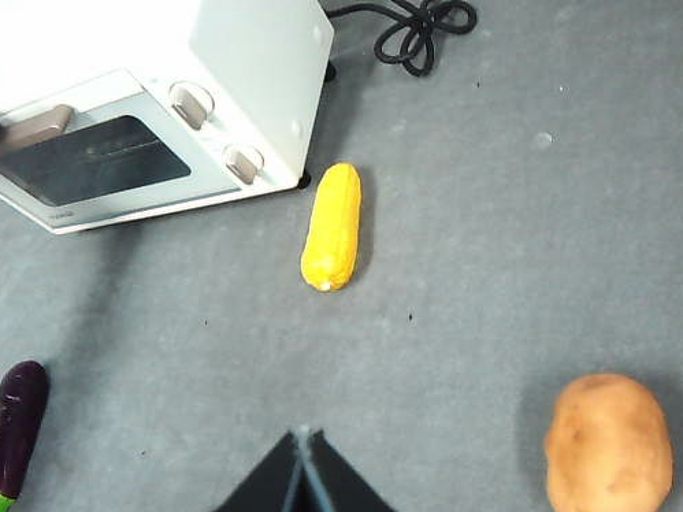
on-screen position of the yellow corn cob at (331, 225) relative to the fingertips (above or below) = above
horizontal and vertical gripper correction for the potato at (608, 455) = 6.2 inches right; 4.2 inches down
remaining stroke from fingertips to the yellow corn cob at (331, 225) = 16.0 inches
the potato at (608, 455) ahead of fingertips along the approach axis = 6.4 inches
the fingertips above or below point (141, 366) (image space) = below
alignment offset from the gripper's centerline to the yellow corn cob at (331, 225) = 0.8 inches right; 1.5 inches down
